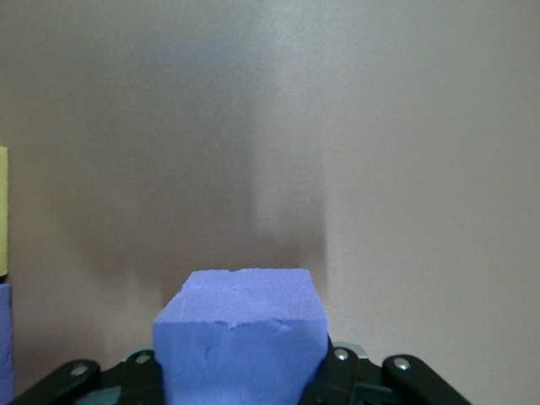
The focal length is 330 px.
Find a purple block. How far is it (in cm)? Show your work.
Location: (240, 337)
Endpoints: (153, 337), (326, 337)
Size in pixels = 326 - 153 = 173 px
Actual size: about 5.8 cm
Depth = focal length * actual size / size in pixels = 330 * 5.8 / 173 = 11.1 cm
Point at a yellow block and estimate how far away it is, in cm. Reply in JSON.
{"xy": [2, 149], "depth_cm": 16.3}
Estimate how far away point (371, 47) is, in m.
0.186
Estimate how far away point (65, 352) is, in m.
0.169
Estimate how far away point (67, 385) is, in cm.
9.8
